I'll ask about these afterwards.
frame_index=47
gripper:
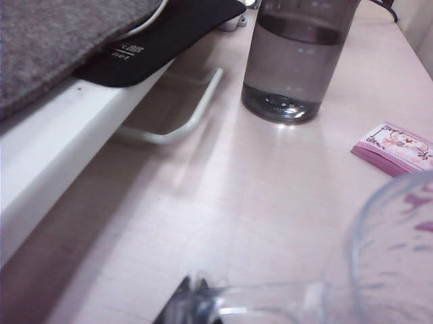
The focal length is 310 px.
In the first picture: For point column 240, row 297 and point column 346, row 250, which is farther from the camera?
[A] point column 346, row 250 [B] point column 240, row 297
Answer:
A
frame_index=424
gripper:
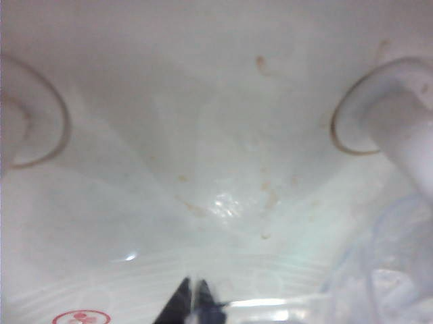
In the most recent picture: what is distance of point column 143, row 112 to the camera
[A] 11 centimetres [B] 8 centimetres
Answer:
B
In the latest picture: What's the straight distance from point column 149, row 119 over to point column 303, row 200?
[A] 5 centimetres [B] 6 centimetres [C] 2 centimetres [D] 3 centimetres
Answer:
B
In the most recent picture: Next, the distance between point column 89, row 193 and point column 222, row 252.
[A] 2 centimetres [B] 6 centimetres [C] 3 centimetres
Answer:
B
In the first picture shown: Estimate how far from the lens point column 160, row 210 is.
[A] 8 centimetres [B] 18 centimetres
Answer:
B
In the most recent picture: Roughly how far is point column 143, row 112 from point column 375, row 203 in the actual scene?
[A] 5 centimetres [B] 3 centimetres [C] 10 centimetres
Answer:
C
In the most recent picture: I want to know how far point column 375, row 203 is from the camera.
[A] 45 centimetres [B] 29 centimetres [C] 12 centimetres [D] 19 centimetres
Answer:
C
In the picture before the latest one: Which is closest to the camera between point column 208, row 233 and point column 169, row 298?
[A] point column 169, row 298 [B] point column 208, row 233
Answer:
A
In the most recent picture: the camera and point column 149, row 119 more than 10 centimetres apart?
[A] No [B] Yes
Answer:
A
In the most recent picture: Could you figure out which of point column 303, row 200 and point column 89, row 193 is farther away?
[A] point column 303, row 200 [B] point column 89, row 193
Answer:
A
